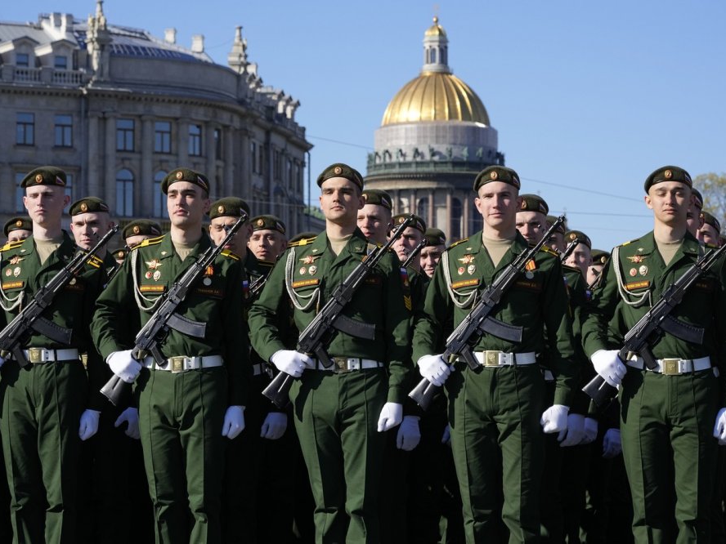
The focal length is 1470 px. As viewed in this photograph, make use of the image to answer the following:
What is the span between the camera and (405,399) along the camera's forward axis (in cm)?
1049

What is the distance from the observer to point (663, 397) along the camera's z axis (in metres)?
10.2

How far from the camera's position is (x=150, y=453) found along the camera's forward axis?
403 inches

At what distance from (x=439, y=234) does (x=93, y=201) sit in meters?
3.37

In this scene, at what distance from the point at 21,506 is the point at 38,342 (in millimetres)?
1184

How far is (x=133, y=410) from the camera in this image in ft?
35.6

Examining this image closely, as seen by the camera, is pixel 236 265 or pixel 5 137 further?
pixel 5 137

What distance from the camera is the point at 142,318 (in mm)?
10560

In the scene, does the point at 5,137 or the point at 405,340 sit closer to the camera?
the point at 405,340

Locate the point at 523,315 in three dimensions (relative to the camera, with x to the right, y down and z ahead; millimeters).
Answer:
(1118, 304, 10223)

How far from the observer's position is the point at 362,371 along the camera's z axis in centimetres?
1028

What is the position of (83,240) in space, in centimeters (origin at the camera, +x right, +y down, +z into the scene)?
(-244, -28, 1288)

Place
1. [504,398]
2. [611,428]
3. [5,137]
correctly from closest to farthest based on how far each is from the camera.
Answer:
[504,398] < [611,428] < [5,137]

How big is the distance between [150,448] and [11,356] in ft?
4.38

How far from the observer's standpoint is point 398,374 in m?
10.2

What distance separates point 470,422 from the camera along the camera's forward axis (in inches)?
402

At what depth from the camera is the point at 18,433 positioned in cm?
1060

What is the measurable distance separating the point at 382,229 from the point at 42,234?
10.2 feet

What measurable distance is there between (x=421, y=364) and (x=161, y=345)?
72.1 inches

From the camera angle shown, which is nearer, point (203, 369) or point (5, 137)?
point (203, 369)

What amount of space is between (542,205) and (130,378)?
4.39 m

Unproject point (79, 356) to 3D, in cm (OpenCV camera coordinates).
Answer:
(-208, 62, 1080)

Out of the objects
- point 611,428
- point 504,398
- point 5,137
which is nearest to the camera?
point 504,398
